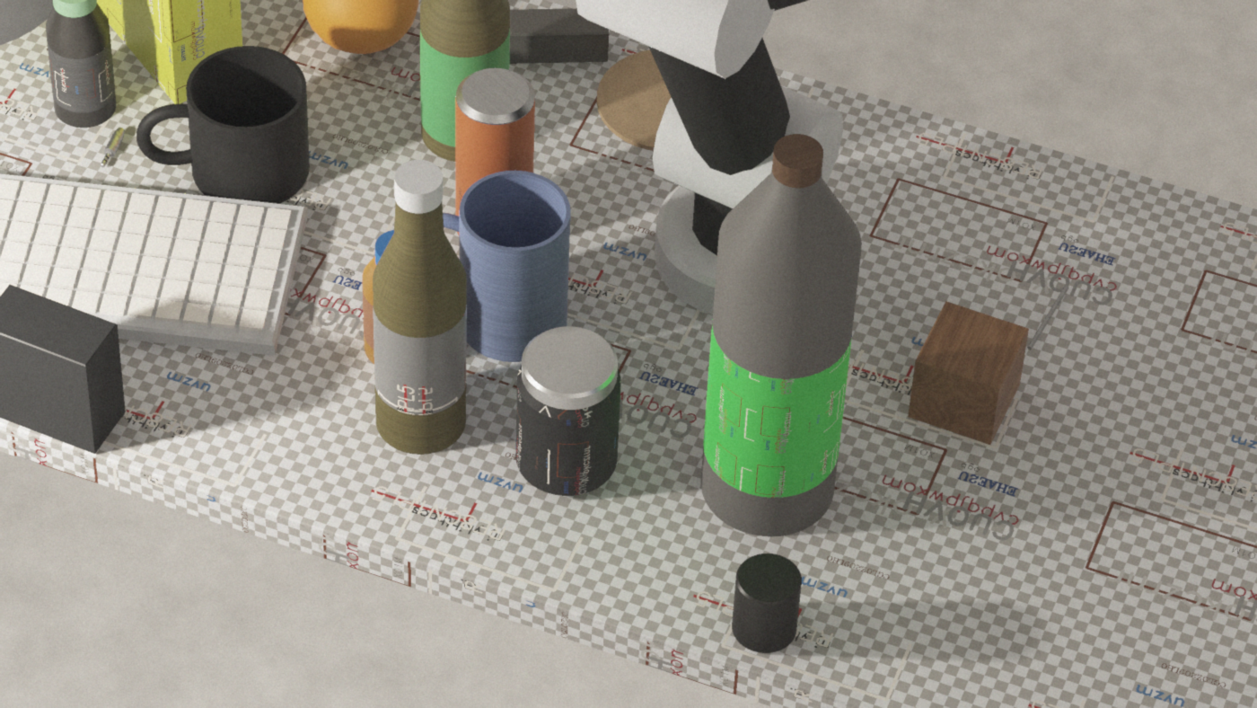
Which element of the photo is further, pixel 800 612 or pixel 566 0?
pixel 566 0

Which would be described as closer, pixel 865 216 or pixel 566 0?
pixel 865 216

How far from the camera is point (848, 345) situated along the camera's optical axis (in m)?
2.466

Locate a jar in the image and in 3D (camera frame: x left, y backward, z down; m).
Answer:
(567,411), at (0.039, -2.517, 0.037)

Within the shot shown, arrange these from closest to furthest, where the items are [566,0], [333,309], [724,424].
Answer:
[724,424] < [333,309] < [566,0]

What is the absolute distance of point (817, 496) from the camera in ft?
8.375

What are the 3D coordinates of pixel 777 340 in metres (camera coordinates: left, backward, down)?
(-0.091, -2.423, -0.009)

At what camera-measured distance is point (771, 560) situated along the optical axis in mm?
2485

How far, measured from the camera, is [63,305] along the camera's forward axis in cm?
256.0

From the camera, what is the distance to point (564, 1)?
13.125ft

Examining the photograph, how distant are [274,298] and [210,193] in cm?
11.6

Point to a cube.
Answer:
(968, 372)

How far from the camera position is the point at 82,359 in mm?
2529

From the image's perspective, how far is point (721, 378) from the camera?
248.0 cm

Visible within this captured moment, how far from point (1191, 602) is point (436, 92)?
2.077 ft

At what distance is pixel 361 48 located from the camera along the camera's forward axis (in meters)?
2.818

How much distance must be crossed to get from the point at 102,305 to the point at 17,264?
7.1cm

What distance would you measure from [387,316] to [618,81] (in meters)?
0.394

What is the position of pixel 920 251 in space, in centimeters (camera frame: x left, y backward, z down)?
(-20.3, -273.9, -7.1)
